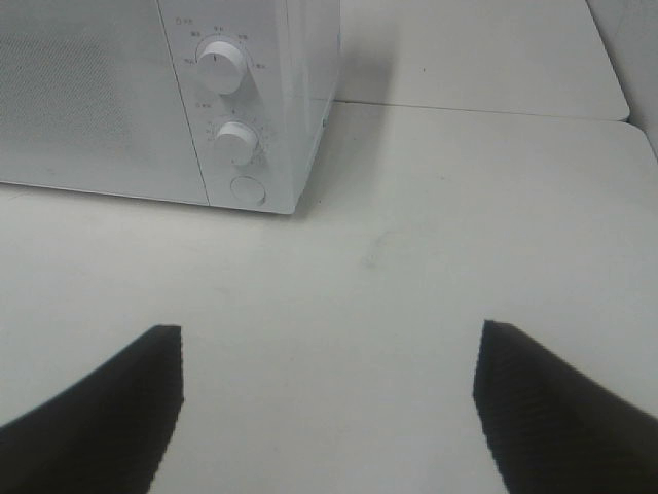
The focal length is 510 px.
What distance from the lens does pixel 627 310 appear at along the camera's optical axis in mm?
461

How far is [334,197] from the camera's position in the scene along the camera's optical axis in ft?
1.889

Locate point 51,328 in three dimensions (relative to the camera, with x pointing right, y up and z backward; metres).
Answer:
(-0.247, -0.090, -0.461)

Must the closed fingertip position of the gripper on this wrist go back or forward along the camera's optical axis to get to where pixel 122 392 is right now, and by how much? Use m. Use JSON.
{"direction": "back", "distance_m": 0.033}

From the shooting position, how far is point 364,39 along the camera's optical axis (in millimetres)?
835

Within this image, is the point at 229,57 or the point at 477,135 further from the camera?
the point at 477,135

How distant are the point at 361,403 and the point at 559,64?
608mm

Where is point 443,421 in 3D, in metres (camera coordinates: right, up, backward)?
(0.087, -0.147, -0.392)

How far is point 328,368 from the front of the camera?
42.5 centimetres

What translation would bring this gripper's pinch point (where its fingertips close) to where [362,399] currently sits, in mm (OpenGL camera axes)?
(26, -105, -285)

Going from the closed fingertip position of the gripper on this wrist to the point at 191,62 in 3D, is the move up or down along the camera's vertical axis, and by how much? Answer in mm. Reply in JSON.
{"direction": "up", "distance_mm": 167}

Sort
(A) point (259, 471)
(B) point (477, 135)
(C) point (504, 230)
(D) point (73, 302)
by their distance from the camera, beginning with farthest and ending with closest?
(B) point (477, 135) > (C) point (504, 230) > (D) point (73, 302) > (A) point (259, 471)

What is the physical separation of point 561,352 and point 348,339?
0.179 m

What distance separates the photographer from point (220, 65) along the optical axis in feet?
1.325

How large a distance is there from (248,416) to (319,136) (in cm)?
33.5

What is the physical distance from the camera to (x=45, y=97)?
1.586 feet

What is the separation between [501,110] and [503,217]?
20.4 cm

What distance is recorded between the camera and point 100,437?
0.262 ft

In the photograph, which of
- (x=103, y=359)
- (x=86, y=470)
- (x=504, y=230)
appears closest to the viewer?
(x=86, y=470)

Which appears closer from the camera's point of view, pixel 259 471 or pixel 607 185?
pixel 259 471

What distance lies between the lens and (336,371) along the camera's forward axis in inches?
16.70

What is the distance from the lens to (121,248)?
20.78 inches

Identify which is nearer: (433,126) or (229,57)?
(229,57)

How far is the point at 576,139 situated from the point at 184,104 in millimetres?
472

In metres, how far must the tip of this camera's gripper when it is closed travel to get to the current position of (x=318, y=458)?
0.289

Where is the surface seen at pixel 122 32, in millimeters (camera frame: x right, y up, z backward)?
(-167, 158, -420)

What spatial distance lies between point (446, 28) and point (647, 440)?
2.864 feet
